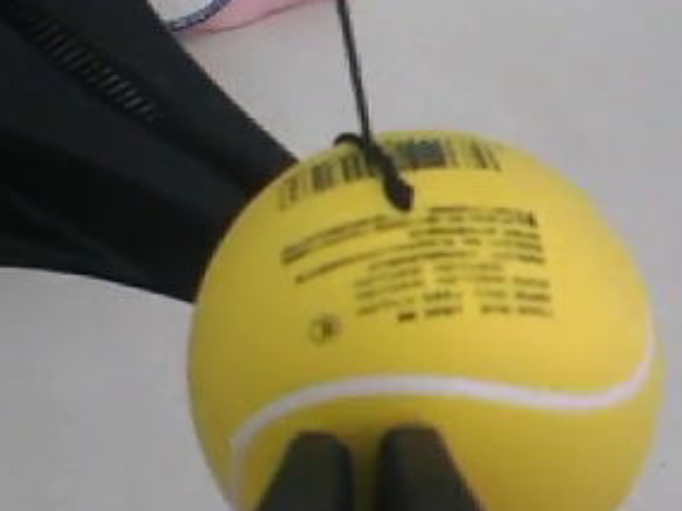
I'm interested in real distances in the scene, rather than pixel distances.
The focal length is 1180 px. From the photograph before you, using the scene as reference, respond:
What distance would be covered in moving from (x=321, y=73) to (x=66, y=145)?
0.509 m

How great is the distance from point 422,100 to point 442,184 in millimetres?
511

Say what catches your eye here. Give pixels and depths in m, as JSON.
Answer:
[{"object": "ball", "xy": [425, 321], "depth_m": 0.116}]

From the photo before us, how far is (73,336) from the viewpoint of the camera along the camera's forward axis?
51.0cm

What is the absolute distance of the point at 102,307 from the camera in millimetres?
524

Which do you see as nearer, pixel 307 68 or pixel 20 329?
pixel 20 329

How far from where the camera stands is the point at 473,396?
0.375 feet

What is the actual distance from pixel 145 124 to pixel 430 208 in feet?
0.200

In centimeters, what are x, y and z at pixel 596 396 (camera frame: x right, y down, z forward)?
(2.5, 1.4, 11.8)

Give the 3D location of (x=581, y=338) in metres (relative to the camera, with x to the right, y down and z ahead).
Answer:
(0.024, 0.008, 0.119)

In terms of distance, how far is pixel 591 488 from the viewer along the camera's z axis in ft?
0.396

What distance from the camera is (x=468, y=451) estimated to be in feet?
0.380

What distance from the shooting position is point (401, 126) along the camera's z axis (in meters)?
0.611

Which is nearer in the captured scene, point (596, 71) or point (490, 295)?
point (490, 295)

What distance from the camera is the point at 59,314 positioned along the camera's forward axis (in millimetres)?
524

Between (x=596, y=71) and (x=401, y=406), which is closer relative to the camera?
(x=401, y=406)

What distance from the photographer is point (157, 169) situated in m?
0.167
